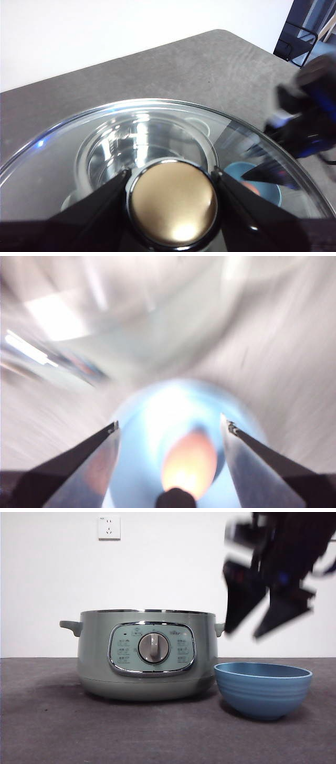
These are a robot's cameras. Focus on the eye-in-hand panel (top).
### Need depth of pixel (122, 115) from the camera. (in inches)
7.5 in.

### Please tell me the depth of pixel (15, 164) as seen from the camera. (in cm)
16.0 cm.

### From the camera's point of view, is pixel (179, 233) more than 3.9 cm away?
Yes.

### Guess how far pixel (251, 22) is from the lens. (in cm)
125.9 cm.

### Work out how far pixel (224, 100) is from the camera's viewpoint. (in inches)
29.1 in.

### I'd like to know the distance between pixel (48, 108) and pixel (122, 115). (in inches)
21.6 in.

